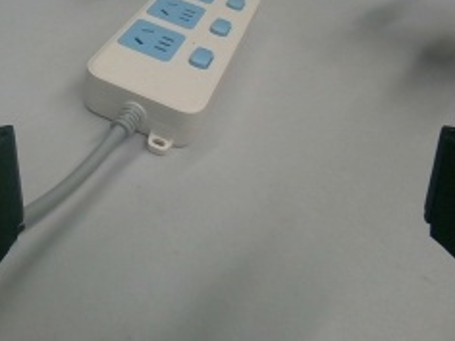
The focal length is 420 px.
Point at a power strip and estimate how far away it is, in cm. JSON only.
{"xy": [159, 68], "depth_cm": 24.0}
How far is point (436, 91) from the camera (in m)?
0.343
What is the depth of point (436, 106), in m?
0.325
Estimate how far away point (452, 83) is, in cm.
35.7
